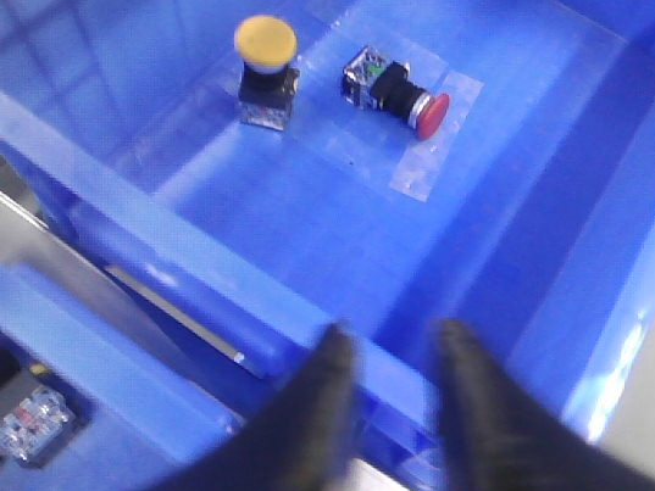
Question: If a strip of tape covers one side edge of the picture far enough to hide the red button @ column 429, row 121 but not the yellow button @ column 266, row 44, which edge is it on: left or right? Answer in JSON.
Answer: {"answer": "right"}

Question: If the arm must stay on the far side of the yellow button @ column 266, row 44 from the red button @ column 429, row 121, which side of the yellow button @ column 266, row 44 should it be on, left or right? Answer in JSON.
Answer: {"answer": "left"}

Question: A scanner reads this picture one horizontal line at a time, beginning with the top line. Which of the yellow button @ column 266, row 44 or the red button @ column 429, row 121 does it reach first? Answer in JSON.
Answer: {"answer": "the yellow button"}

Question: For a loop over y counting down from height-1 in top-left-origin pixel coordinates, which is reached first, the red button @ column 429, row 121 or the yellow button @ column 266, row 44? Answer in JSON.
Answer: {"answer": "the red button"}

